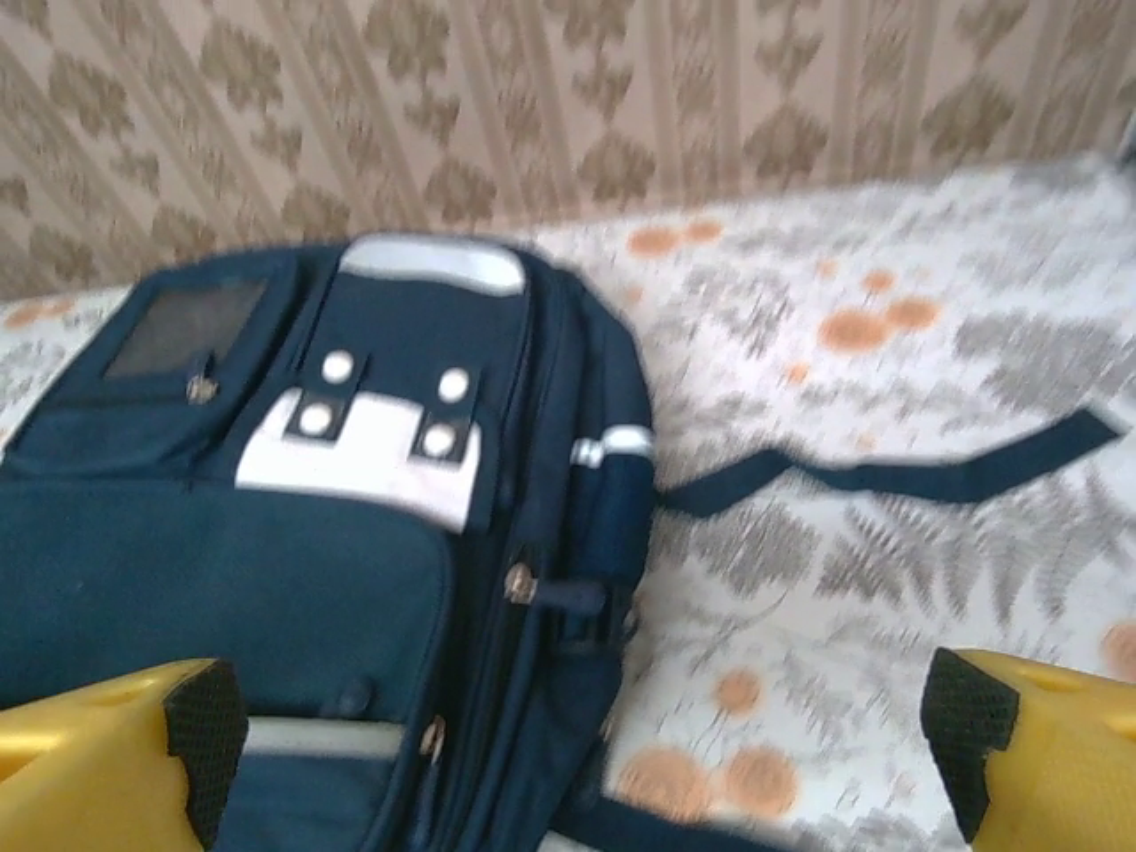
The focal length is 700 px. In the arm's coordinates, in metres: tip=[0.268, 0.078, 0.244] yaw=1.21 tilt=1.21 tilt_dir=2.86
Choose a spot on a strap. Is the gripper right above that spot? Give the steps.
Strap: pixel (888, 469)
Going straight down, the gripper lands: below the picture
Error right in the picture ~ 0.130 m
Error up in the picture ~ 0.203 m
Picture right, in the arm's axes = (cos(yaw), sin(yaw)) = (cos(1.21), sin(1.21)) = (0.353, 0.936)
Picture up, in the arm's axes = (-sin(yaw), cos(yaw)) = (-0.936, 0.353)
Move = error right * picture right + error up * picture up = 0.130 * (0.353, 0.936) + 0.203 * (-0.936, 0.353) = (-0.144, 0.193) m
Goal = tip + move = (0.268, 0.078) + (-0.144, 0.193) = (0.124, 0.271) m
Length of the move = sqrt((-0.144)**2 + 0.193**2) = 0.241 m
Lined up (within 0.02 m)? 0.241 >= 0.02, so no
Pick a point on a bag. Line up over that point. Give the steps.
Bag: pixel (268, 535)
Going straight down, the gripper lands: below the picture
Error right in the picture ~ -0.150 m
Error up in the picture ~ 0.125 m
Picture right, in the arm's axes = (cos(yaw), sin(yaw)) = (cos(1.21), sin(1.21)) = (0.353, 0.936)
Picture up, in the arm's axes = (-sin(yaw), cos(yaw)) = (-0.936, 0.353)
Move = error right * picture right + error up * picture up = -0.150 * (0.353, 0.936) + 0.125 * (-0.936, 0.353) = (-0.170, -0.096) m
Goal = tip + move = (0.268, 0.078) + (-0.170, -0.096) = (0.098, -0.018) m
Length of the move = sqrt((-0.170)**2 + (-0.096)**2) = 0.195 m
Already lined up (within 0.02 m)? 0.195 >= 0.02, so no
